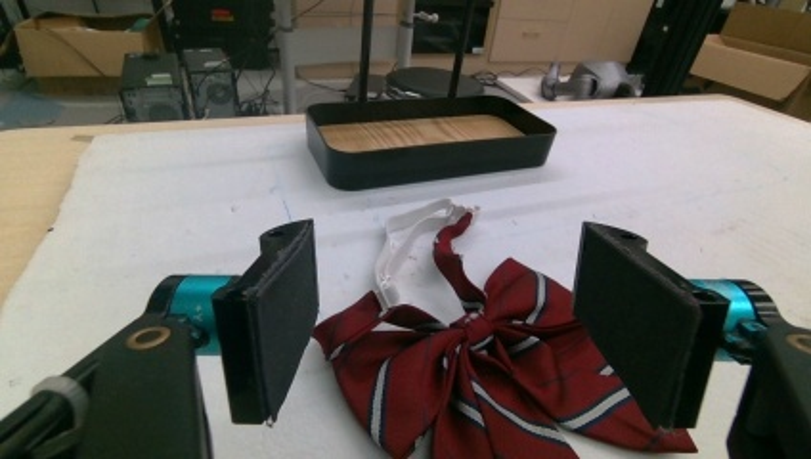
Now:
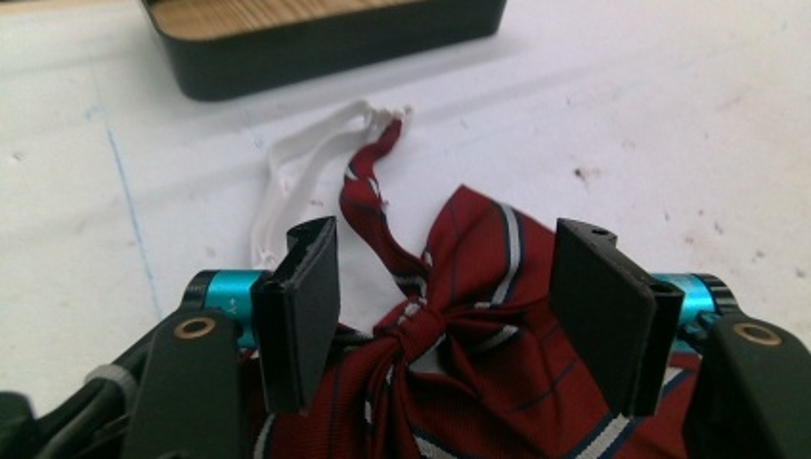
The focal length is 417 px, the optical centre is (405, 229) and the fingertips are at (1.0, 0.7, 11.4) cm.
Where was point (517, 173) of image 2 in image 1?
[550, 257]
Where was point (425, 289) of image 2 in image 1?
[482, 309]
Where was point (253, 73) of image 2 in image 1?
[375, 175]
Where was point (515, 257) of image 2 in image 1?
[541, 301]
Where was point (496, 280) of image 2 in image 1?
[527, 311]
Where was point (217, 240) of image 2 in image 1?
[350, 270]
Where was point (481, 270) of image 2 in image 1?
[518, 305]
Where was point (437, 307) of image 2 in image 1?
[489, 318]
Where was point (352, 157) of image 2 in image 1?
[438, 232]
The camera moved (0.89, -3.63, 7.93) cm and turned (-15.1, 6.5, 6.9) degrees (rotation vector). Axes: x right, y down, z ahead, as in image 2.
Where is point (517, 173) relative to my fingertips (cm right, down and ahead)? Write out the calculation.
Match in image 1: (550, 257)
Lens distortion: small
Without the rotation = (550, 257) rotated by (15.1, -6.5, -6.9) degrees = (497, 132)
Parallax in y = 132 − 173 = -41 px
Pixels from centre = 132 − 229 = -97 px
Depth = (focal length × move down − pixels from centre × move ahead) ÷ parallax = (417 × (-3.63) − (-97) × 7.93) ÷ (-41) = (-1513.71 − (-769.21)) ÷ (-41) = -744.5 ÷ (-41) = 18.2 cm
Right of the camera = (x − centre x) × depth ÷ focal length = (517 − 405) × 18.2 ÷ 417 = 4.9 cm
Down from the camera = (y − centre y) × depth ÷ focal length = (173 − 229) × 18.2 ÷ 417 = -2.4 cm
From the fingertips = (right, down, depth) − fingertips = (4.9, -2.4, 18.2) − (1.0, 0.7, 11.4) = (3.9, -3.1, 6.8) cm
Between the fingers? no
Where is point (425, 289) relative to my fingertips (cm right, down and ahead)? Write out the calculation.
Match in image 1: (482, 309)
Lens distortion: small
Without the rotation = (482, 309) rotated by (15.1, -6.5, -6.9) degrees = (435, 191)
Parallax in y = 191 − 289 = -98 px
Pixels from centre = 191 − 229 = -38 px
Depth = (focal length × move down − pixels from centre × move ahead) ÷ parallax = (417 × (-3.63) − (-38) × 7.93) ÷ (-98) = (-1513.71 − (-301.34)) ÷ (-98) = -1212.37 ÷ (-98) = 12.4 cm
Right of the camera = (x − centre x) × depth ÷ focal length = (425 − 405) × 12.4 ÷ 417 = 0.6 cm
Down from the camera = (y − centre y) × depth ÷ focal length = (289 − 229) × 12.4 ÷ 417 = 1.8 cm
From the fingertips = (right, down, depth) − fingertips = (0.6, 1.8, 12.4) − (1.0, 0.7, 11.4) = (-0.4, 1.1, 1.0) cm
Between the fingers? maybe
